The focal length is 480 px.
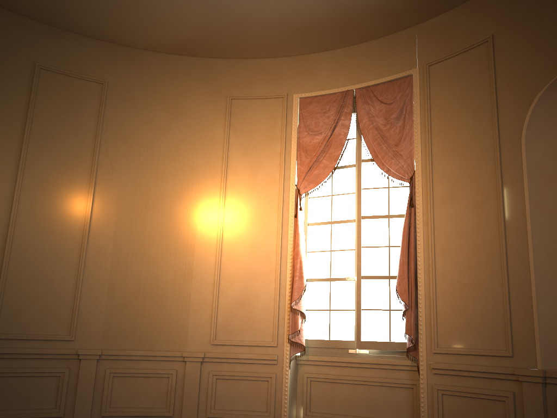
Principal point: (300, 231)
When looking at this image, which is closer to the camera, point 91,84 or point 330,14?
point 330,14

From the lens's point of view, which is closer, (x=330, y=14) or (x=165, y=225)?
(x=330, y=14)

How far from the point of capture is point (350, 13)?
485 cm

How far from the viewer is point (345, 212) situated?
5216 millimetres

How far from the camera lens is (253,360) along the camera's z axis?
16.1 ft

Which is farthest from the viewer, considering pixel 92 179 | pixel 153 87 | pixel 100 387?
pixel 153 87

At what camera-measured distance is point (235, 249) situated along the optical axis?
520 centimetres

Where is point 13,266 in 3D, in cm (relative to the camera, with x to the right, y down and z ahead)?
(-276, 34, 463)

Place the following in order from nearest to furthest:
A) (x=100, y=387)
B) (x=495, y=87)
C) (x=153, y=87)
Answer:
(x=495, y=87) → (x=100, y=387) → (x=153, y=87)

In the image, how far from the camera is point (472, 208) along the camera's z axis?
13.8 feet

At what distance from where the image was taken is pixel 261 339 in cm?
496

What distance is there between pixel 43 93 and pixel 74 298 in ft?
7.09

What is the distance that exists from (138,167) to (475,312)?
3743mm

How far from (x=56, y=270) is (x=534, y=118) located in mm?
4630

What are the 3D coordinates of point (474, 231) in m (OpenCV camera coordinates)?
(1.50, 0.00, 4.17)

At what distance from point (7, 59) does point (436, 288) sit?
189 inches

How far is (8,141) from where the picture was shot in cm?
478

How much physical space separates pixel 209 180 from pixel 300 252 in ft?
4.44

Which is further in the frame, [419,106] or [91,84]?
[91,84]

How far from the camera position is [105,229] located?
16.6 ft

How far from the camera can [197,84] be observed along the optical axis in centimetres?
562

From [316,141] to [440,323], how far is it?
7.57ft

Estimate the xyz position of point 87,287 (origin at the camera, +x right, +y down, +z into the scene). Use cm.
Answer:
(-216, 57, 490)
